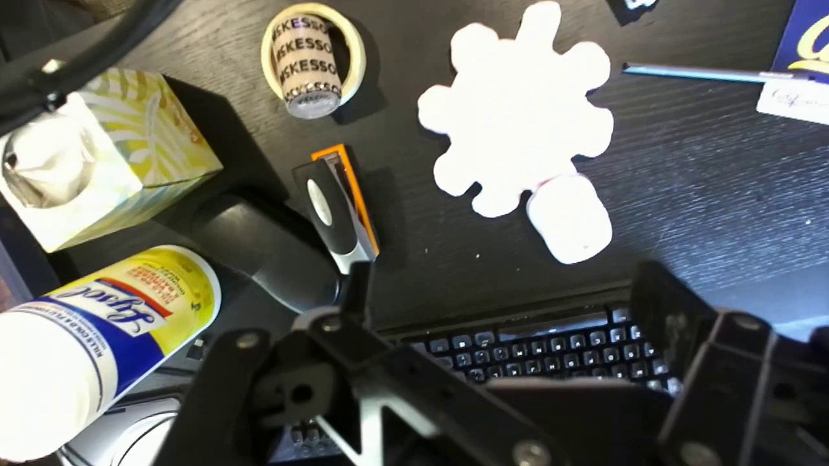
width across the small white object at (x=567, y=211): 2.5in
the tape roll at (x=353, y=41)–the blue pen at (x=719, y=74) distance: 12.8in
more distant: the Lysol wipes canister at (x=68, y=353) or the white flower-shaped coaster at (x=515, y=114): the white flower-shaped coaster
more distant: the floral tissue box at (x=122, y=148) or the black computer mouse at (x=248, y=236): the black computer mouse
